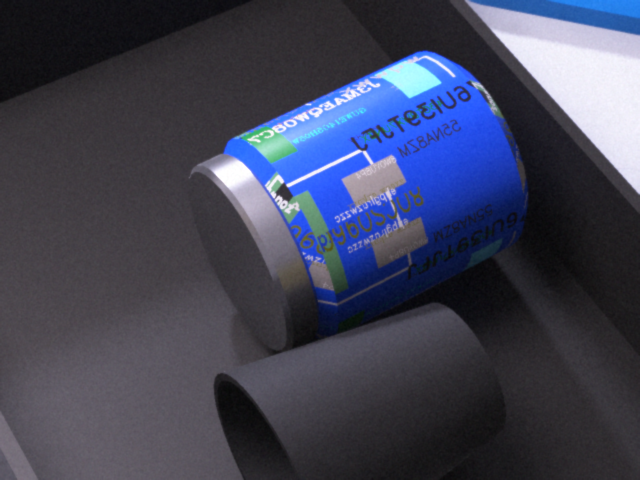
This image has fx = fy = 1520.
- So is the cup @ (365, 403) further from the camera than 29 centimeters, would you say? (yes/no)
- Yes.
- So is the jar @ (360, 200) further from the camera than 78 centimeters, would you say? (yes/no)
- No.
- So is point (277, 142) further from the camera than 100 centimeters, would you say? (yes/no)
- No.
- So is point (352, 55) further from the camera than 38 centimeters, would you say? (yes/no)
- Yes.
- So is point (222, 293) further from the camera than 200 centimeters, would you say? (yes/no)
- No.
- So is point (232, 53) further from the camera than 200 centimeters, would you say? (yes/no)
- No.
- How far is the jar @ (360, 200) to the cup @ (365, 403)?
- 8.2 centimeters.
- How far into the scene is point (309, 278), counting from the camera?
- 57.3 centimeters.
